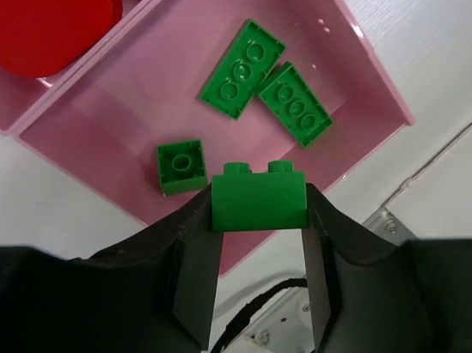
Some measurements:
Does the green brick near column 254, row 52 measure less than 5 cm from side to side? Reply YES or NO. YES
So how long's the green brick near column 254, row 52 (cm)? Best guess, 6.3 cm.
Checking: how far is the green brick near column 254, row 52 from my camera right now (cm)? Depth: 23.1 cm.
